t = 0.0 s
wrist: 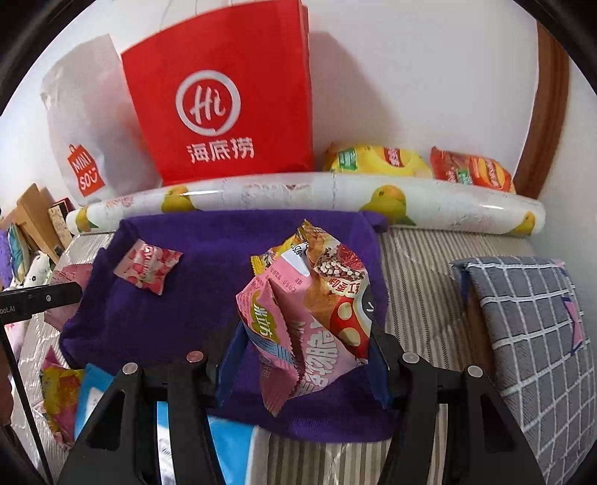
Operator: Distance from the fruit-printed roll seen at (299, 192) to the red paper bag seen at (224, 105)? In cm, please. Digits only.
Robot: 13.5
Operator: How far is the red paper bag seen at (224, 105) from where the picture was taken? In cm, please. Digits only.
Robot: 20.6
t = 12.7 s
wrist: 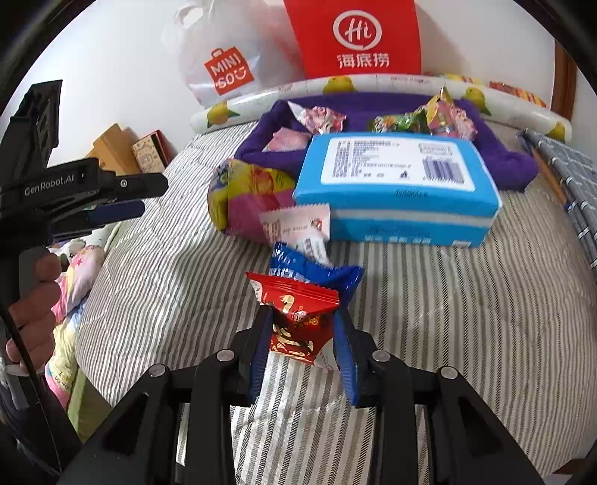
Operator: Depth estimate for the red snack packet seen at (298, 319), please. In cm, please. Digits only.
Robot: 11.8
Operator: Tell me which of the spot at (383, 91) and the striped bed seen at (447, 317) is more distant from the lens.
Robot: spot at (383, 91)
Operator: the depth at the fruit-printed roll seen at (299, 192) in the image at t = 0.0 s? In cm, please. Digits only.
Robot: 23.7
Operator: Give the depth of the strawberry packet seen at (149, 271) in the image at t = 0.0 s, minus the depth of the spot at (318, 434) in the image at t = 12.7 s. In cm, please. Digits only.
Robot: 10.4
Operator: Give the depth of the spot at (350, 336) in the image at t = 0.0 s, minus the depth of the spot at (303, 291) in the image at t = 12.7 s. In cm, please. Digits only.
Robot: -3.4
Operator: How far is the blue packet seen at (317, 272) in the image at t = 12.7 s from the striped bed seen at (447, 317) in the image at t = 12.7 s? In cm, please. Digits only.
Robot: 10.1
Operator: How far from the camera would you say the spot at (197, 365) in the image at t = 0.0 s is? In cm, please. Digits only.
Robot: 6.7
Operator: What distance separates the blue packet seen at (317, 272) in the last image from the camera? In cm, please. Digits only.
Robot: 14.7
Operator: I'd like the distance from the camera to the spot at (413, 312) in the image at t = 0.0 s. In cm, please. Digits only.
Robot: 20.1
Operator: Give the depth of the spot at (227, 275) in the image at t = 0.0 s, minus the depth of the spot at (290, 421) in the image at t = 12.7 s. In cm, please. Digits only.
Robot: 10.9
